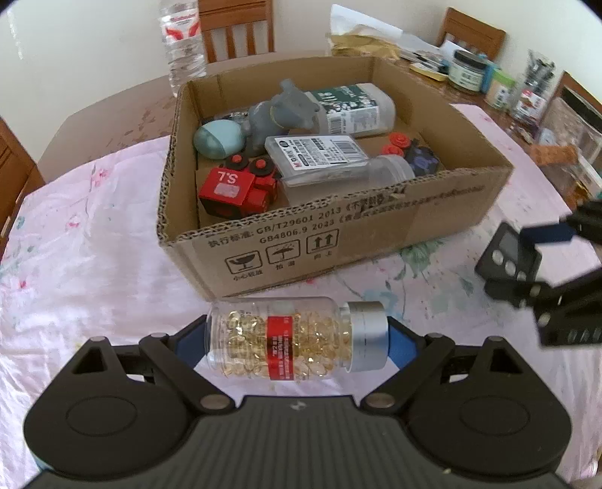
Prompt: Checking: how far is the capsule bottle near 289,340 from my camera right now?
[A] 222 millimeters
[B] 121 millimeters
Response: [B]

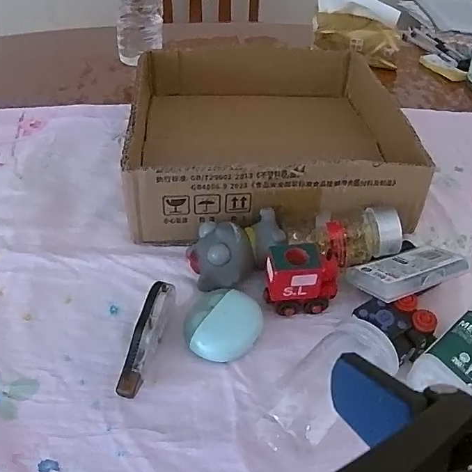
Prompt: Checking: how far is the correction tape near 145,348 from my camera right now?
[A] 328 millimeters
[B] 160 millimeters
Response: [A]

